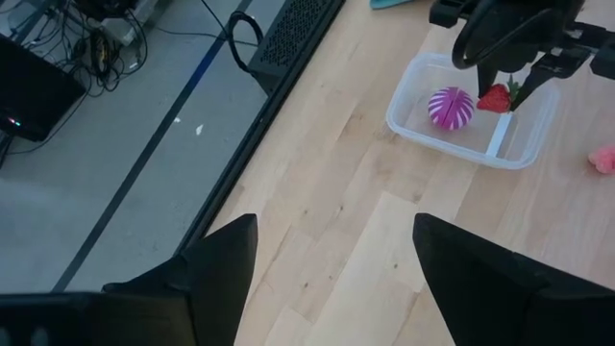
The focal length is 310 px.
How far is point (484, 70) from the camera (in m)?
0.321
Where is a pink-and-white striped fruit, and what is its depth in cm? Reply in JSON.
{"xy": [452, 105], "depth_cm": 38.5}
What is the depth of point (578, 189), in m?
0.358
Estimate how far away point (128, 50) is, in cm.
206.7
